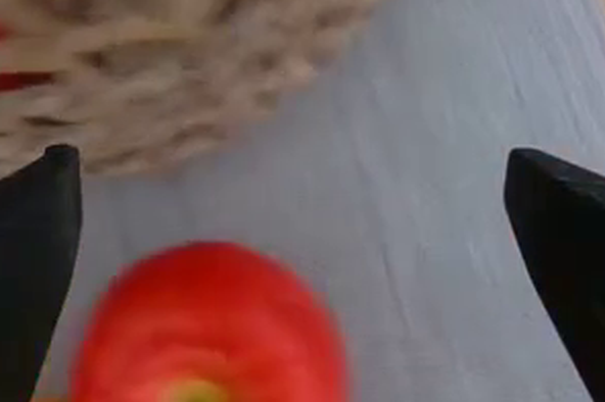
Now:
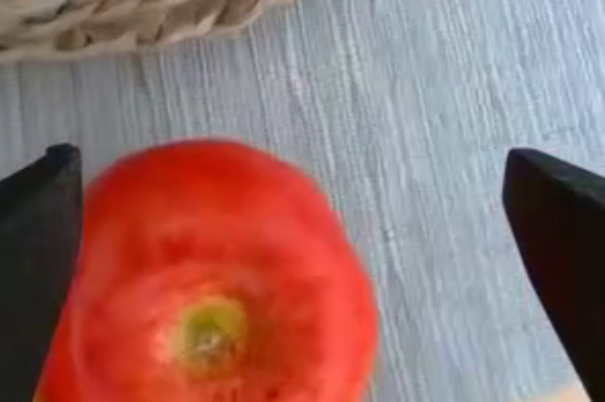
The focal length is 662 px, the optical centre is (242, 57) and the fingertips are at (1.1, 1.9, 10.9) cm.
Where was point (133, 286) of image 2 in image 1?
[135, 372]
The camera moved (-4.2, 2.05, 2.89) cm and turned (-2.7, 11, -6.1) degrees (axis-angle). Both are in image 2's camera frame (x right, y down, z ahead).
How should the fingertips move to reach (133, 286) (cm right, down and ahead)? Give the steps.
Same point in image 1: (135, 372)
Lens distortion: small
With the camera's turn undone = (135, 372) rotated by (2.7, -11, 6.1) degrees = (-31, 330)
Disparity in x = -31 - 133 = -164 px
Pixels from centre = -31 - 242 = -273 px
Depth = (focal length * move right - pixels from centre * move ahead) / disparity = (662 * (-4.2) - (-273) * 2.89) / (-164) = (-2780.4 - (-788.97)) / (-164) = -1991.43 / (-164) = 12.1 cm
Right of the camera = (x - centre x) * depth / focal length = (133 - 242) * 12.1 / 662 = -2.0 cm
Down from the camera = (y - centre y) * depth / focal length = (286 - 57) * 12.1 / 662 = 4.2 cm
From the fingertips = (right, down, depth) - fingertips = (-2.0, 4.2, 12.1) - (1.1, 1.9, 10.9) = (-3.1, 2.3, 1.2) cm
If I closed now, would that point be between the fingertips? no
